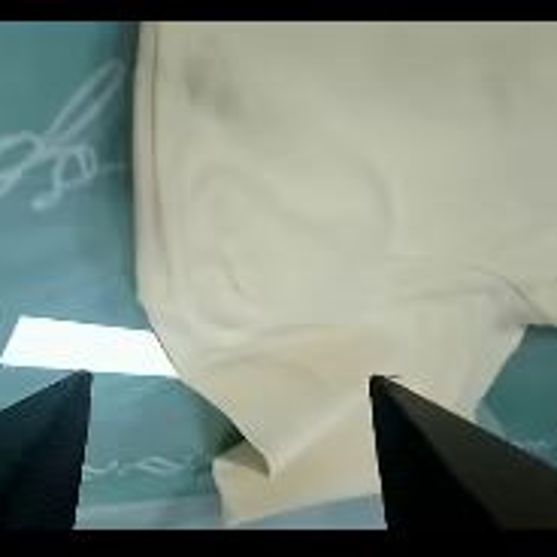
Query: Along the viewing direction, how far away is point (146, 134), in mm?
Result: 207
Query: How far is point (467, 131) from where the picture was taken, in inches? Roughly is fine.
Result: 11
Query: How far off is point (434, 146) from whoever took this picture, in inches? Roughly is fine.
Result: 11
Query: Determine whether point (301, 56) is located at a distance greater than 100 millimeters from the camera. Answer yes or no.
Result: yes
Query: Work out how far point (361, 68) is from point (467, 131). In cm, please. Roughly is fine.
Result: 6
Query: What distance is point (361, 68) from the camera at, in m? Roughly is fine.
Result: 0.23
